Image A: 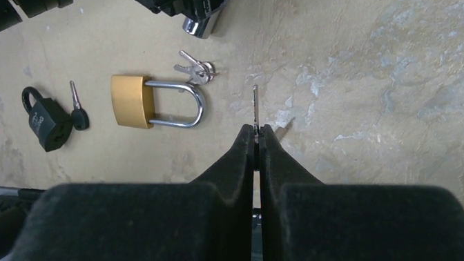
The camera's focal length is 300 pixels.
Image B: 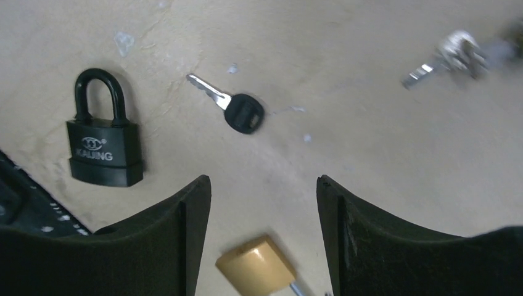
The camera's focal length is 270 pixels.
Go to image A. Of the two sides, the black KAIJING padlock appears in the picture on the left.
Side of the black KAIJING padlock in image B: left.
